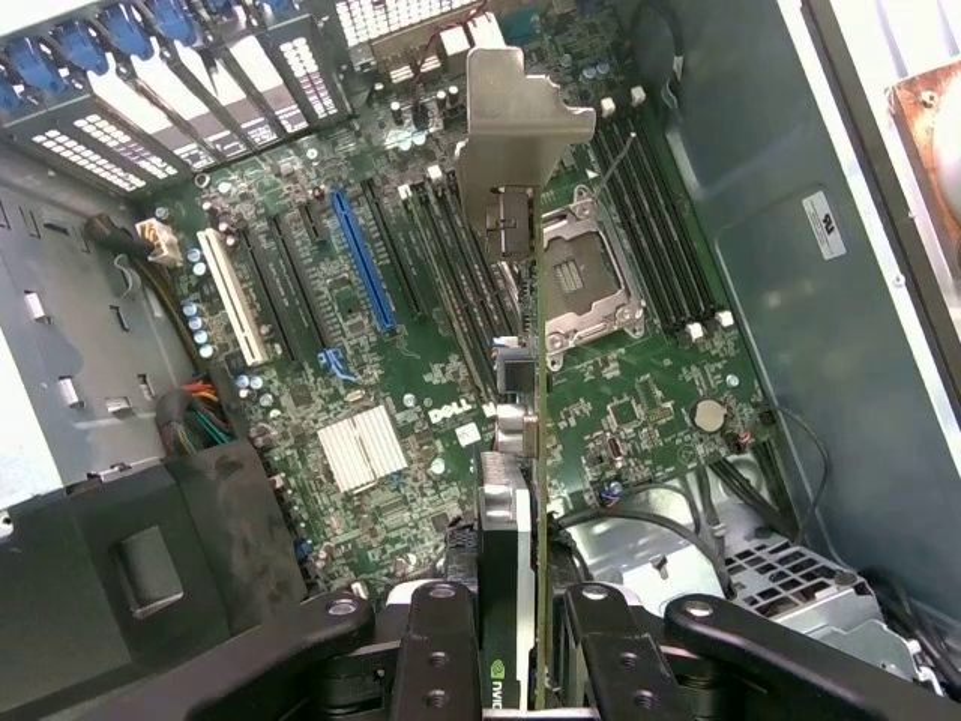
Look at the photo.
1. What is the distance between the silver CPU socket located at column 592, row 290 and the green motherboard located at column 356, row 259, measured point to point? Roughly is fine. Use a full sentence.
Between the silver CPU socket located at column 592, row 290 and the green motherboard located at column 356, row 259, the distance is 15 centimeters.
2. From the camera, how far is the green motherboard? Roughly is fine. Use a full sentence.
Measured from the camera, the green motherboard is 36 centimeters away.
